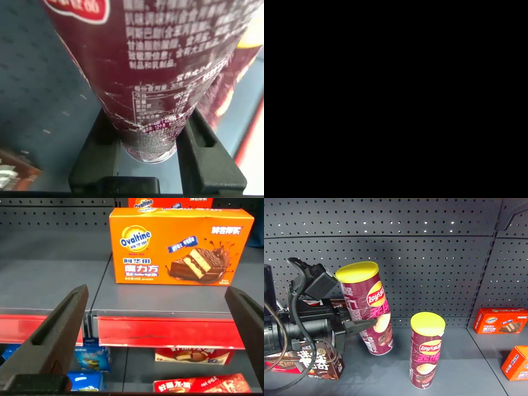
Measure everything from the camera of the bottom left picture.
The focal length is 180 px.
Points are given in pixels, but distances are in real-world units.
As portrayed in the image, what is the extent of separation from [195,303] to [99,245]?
24.9 centimetres

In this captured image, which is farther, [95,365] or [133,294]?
[95,365]

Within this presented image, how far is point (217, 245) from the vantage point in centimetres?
23.4

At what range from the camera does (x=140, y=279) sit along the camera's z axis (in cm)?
27.2

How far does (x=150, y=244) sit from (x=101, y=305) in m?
0.104

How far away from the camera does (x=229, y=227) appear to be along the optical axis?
217mm

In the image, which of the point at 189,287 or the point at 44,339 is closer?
the point at 44,339

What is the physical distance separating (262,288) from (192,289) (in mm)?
113

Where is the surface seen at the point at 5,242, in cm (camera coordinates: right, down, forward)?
(-27.7, -11.9, 41.7)

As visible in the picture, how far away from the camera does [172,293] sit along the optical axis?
10.36 inches

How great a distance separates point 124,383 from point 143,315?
44.6cm

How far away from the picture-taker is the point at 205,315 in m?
0.232

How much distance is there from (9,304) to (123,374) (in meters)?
0.462

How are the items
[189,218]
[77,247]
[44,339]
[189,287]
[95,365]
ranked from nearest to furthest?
[44,339] → [189,218] → [189,287] → [77,247] → [95,365]

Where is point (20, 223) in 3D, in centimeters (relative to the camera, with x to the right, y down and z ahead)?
(-27.8, -18.5, 47.2)

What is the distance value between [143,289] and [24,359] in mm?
210

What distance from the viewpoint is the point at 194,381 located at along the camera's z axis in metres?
0.480

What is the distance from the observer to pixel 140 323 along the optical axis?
0.779 ft

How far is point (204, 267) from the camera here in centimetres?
25.6

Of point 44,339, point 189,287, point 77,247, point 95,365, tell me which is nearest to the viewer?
point 44,339

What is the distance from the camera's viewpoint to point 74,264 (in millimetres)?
338

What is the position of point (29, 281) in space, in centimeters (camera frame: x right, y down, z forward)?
(-16.1, -2.5, 30.0)
